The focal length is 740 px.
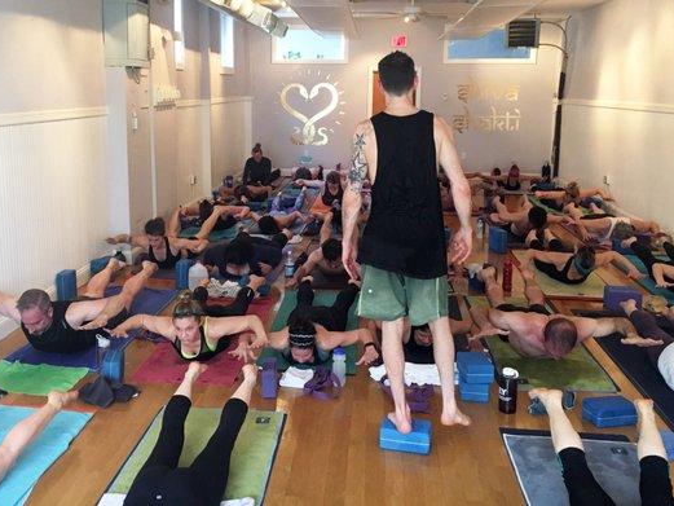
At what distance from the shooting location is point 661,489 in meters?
3.18

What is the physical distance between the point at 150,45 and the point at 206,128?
3.51m

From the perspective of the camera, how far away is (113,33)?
7743 mm

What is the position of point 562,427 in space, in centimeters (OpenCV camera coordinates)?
(111, 86, 367)

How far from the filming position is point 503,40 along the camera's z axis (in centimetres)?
1562

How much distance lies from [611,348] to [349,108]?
36.3 ft

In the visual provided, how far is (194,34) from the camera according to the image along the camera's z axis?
11.3 metres

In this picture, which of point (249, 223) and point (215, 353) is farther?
point (249, 223)

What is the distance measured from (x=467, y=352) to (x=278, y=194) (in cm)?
768

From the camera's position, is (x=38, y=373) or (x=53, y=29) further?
(x=53, y=29)

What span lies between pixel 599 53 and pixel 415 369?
380 inches

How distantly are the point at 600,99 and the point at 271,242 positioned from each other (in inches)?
288

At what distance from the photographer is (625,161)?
11.2 metres

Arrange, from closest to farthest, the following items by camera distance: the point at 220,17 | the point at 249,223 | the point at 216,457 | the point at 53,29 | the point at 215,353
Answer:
the point at 216,457 → the point at 215,353 → the point at 53,29 → the point at 249,223 → the point at 220,17

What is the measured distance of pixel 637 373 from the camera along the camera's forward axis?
5439mm

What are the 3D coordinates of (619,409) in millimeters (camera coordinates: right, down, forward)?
(1751, 972, 4610)

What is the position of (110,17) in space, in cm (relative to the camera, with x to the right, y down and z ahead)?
(-237, -247, 772)

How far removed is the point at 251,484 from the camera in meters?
3.80

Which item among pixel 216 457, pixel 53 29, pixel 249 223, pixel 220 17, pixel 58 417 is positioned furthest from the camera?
pixel 220 17

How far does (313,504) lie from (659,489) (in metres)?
1.60

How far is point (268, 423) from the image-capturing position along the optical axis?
4.51 meters

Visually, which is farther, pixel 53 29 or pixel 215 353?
pixel 53 29

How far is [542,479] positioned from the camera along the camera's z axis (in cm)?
391
